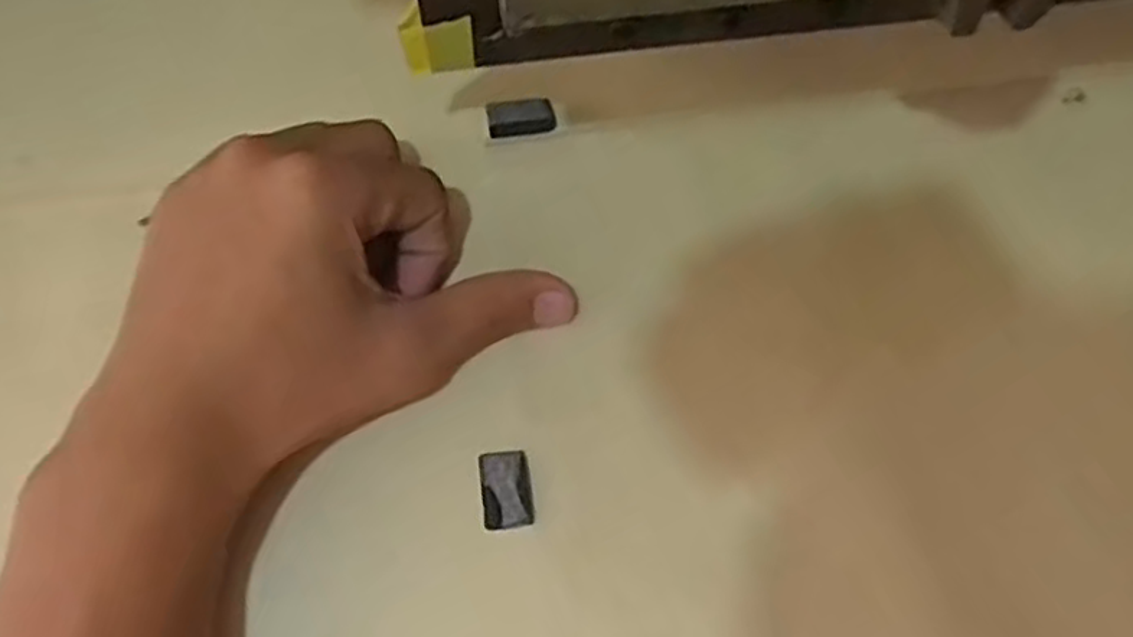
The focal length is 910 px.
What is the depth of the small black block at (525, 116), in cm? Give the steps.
Opposite edges: (487, 122), (555, 114)
Actual span ≈ 2.5 cm
Span in the image = √((555 - 487)² + (122 - 114)²) = 68 px
Depth = focal length × actual span / span in the image = 910 × 2.5 / 68 = 33.5 cm
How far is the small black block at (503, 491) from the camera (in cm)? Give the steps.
Opposite edges: (502, 451), (510, 529)
Actual span ≈ 2.3 cm
Span in the image = √((510 - 502)² + (529 - 451)²) = 78 px
Depth = focal length × actual span / span in the image = 910 × 2.3 / 78 = 26.8 cm
